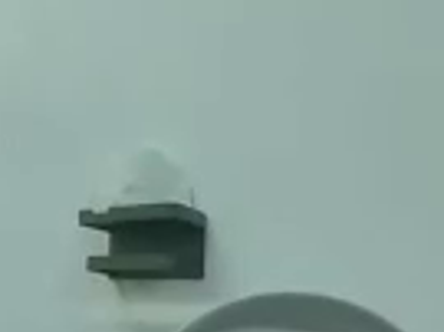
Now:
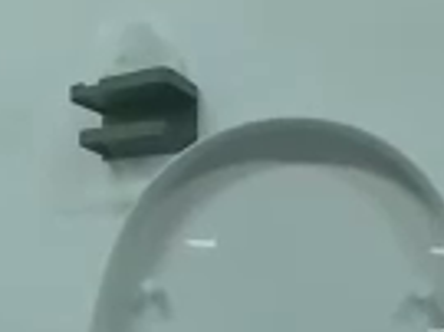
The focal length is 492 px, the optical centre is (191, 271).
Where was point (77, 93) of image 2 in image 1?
[85, 217]
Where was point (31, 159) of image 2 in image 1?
[40, 268]
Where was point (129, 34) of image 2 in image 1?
[139, 161]
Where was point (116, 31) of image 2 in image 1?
[126, 157]
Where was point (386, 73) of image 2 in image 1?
[394, 214]
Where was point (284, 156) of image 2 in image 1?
[294, 326]
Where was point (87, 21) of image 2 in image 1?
[96, 133]
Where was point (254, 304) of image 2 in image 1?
out of view
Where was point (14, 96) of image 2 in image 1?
[22, 202]
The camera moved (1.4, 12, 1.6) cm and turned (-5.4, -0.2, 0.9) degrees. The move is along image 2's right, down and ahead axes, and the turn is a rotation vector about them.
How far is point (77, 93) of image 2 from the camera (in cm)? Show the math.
Match in image 1: (85, 217)
Lens distortion: too large to triangulate
Estimated depth ≈ 69.3 cm
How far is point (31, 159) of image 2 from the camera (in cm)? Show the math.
Match in image 1: (40, 268)
Lens distortion: too large to triangulate
Estimated depth ≈ 85.4 cm
